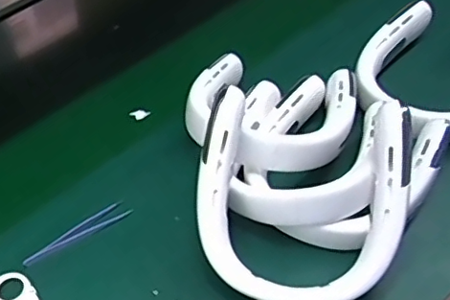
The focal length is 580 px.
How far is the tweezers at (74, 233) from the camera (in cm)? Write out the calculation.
Opposite edges: (23, 265), (129, 209)
Actual span across the view ≈ 13.3 cm
Span in the image = √((129 - 23)² + (265 - 209)²) = 120 px
Depth = focal length × actual span / span in the image = 580 × 13.3 / 120 = 64.3 cm
